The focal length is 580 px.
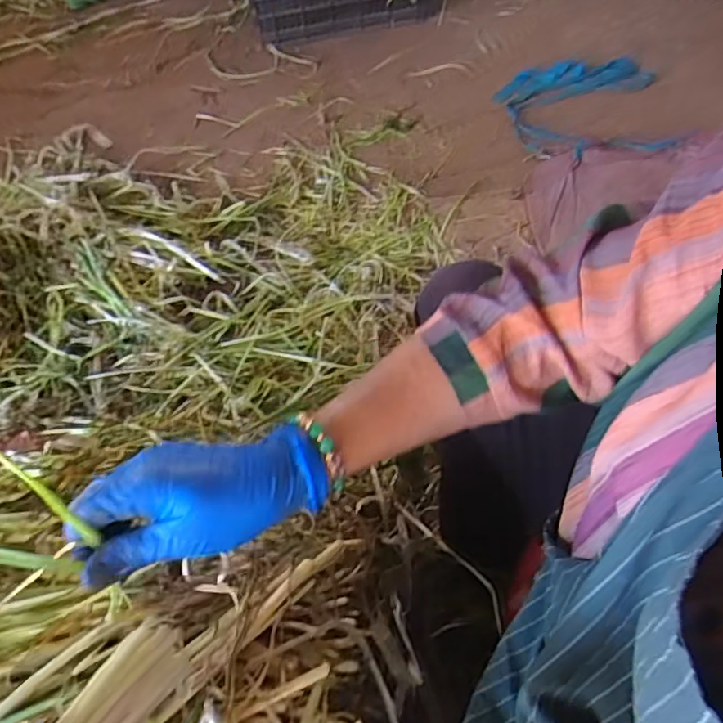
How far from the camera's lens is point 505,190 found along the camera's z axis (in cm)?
118.6

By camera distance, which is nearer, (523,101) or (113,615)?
(113,615)

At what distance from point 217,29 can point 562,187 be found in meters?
1.07

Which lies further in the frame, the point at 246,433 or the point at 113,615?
the point at 246,433

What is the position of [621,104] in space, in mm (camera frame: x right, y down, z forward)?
(588, -582, 1307)

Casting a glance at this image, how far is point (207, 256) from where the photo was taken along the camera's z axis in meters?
1.07

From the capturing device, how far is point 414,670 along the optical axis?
1.705 ft

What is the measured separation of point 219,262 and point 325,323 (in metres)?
0.25

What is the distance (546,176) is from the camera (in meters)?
1.18

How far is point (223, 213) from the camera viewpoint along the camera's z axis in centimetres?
114.0

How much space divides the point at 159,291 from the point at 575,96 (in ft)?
3.41

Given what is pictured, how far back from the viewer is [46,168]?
1254 mm

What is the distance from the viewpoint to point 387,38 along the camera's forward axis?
1547mm

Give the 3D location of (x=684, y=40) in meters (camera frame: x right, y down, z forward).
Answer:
(0.789, -0.785, 1.412)

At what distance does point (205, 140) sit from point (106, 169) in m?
0.23

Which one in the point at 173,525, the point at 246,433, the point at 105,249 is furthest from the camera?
the point at 105,249

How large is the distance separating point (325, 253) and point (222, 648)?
0.84 meters

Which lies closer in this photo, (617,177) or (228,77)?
(617,177)

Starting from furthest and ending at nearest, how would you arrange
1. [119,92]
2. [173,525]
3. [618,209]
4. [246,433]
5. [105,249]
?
[119,92] → [105,249] → [246,433] → [618,209] → [173,525]

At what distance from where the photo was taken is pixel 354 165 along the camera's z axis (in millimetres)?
1257

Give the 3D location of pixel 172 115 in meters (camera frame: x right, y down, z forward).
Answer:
(-0.453, -0.588, 1.381)

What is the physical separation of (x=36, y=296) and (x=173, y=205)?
317mm

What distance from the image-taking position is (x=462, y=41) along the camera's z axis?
1.51 meters
